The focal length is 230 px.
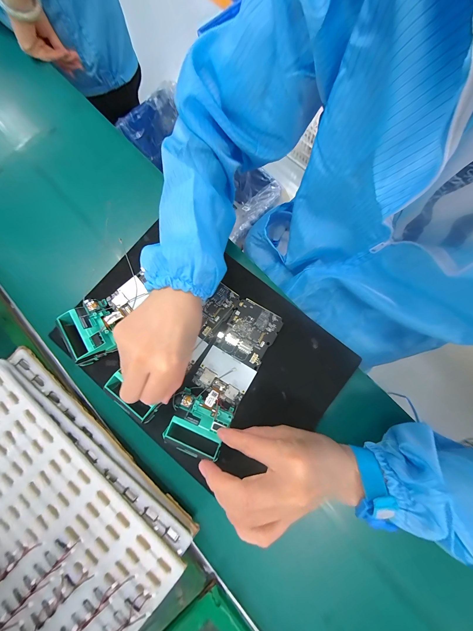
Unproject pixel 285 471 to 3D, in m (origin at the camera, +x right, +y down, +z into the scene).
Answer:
(0.042, 0.132, 0.193)

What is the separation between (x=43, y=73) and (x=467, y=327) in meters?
0.754

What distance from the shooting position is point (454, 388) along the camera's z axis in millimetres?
957

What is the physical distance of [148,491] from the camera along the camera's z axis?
0.260 m

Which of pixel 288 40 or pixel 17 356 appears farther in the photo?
pixel 17 356

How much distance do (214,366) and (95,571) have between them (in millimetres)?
231

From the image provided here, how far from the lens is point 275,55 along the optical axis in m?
0.189

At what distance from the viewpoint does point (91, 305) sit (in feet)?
0.950

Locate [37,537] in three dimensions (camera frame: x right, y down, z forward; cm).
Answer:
(-20.7, 23.1, 23.7)

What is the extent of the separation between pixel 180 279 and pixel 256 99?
185 mm

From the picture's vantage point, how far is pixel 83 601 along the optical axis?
0.227 metres

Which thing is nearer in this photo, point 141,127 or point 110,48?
point 110,48

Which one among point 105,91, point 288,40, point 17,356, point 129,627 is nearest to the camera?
point 288,40

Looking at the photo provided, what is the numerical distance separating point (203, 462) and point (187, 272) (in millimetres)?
179

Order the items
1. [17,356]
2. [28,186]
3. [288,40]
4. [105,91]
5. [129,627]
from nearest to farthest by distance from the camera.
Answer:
1. [288,40]
2. [129,627]
3. [17,356]
4. [28,186]
5. [105,91]

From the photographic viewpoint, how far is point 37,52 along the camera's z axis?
1.309ft

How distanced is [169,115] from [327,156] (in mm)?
568

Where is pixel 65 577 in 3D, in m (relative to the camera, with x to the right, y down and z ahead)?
(-0.173, 0.264, 0.229)

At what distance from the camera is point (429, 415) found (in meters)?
0.983

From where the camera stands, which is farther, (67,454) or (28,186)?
(28,186)

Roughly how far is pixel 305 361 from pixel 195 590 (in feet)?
0.923

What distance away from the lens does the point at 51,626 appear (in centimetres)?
22.3

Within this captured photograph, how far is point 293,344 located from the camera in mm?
301
